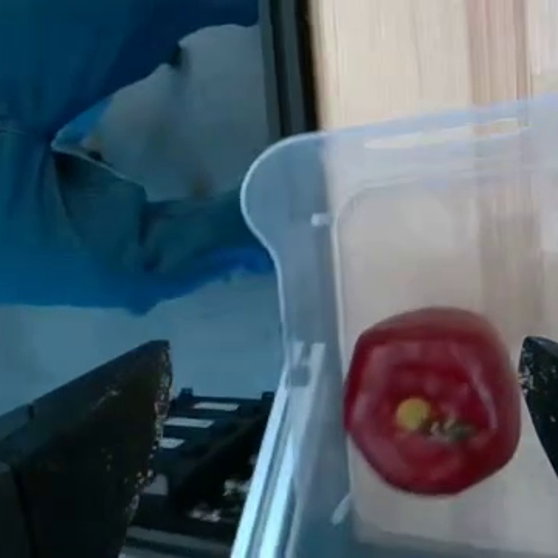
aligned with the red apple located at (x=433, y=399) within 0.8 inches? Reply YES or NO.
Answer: NO.
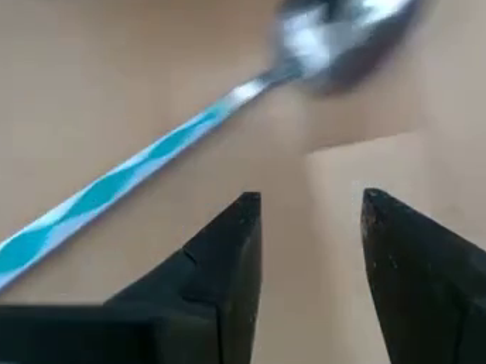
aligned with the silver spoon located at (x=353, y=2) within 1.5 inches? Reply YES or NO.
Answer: NO.
